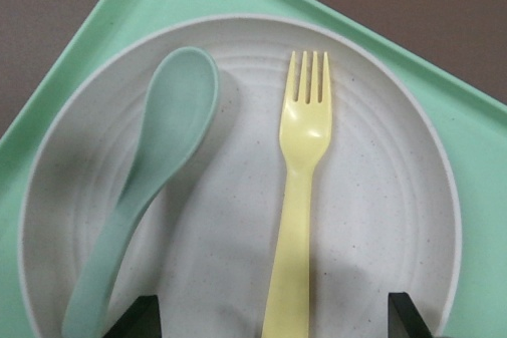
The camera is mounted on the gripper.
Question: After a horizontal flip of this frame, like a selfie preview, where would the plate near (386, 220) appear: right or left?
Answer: left

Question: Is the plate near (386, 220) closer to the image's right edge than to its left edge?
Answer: yes

